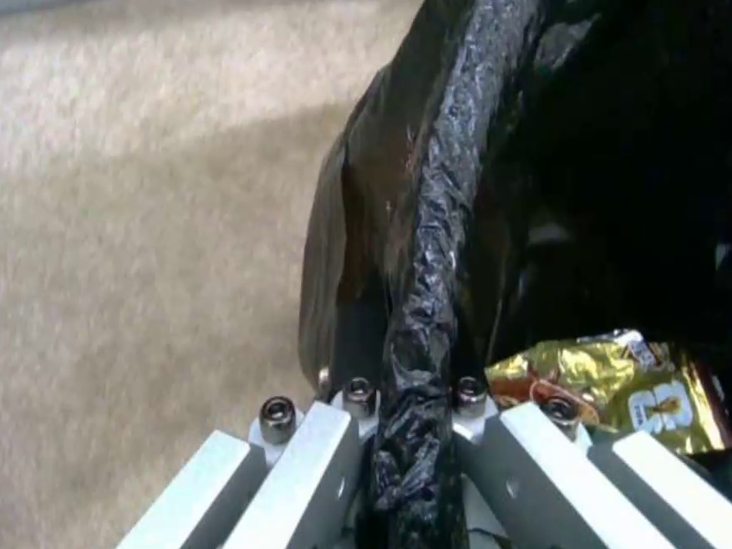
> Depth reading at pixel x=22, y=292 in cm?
29.2
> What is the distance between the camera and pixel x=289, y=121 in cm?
44.9
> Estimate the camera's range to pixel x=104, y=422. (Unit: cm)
28.8
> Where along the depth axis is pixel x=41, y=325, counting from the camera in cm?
29.0
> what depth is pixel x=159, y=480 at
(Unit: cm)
29.1
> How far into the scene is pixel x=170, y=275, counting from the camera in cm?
34.2
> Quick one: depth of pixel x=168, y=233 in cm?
35.3
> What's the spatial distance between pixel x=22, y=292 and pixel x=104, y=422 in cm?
9.4
